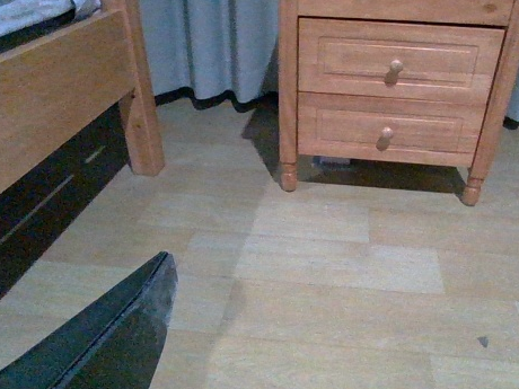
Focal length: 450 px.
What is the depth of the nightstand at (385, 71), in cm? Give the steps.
Real size ≈ 43.7 cm
Endpoints: (279, 66), (514, 79)
Apparent size = √((514 − 279)² + (79 − 66)²) = 235 px
Depth = focal length × real size ÷ apparent size = 450 × 43.7 ÷ 235 = 83.7 cm
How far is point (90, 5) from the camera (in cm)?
76.6
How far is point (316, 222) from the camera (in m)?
0.937
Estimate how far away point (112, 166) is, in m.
1.080
